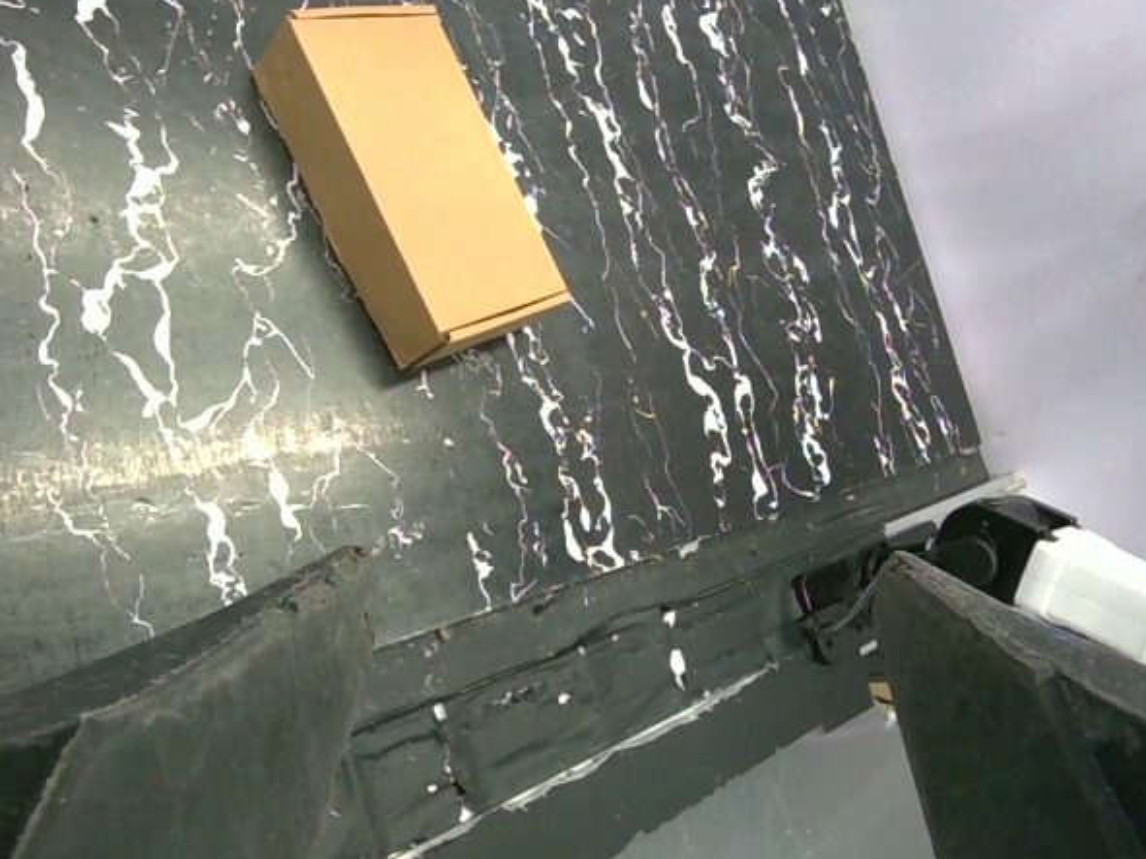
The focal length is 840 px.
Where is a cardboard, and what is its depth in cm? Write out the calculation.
Location: (363, 84)
Endpoints: (319, 210), (489, 129)
Span in pixels = √((489 - 319)² + (210 - 129)²) = 188 px
True span ≈ 10.5 cm
Depth = focal length × true span / span in pixels = 840 × 10.5 / 188 = 46.9 cm
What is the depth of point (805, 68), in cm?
80.6
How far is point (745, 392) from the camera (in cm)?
64.3
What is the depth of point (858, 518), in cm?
70.0
